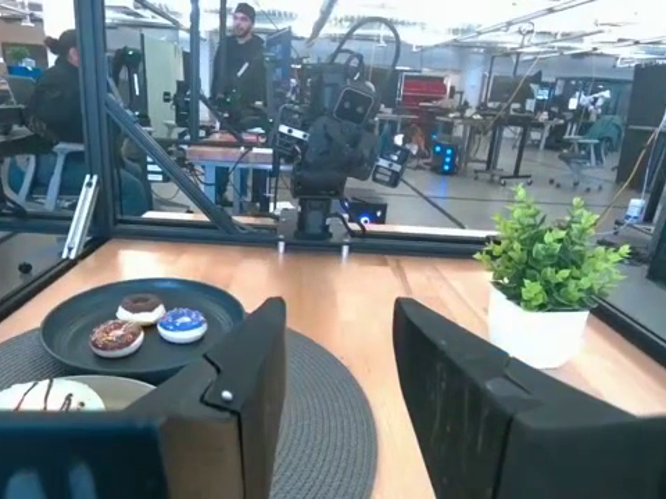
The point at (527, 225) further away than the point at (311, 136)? No
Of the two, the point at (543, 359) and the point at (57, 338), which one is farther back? The point at (543, 359)
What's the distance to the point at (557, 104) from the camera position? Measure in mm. 4023 millimetres
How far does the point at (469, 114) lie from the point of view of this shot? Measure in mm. 4099 millimetres
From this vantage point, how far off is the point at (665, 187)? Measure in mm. 3727 millimetres
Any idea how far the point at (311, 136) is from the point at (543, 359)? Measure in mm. 373 millimetres
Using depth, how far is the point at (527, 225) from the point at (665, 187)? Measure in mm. 4066 millimetres
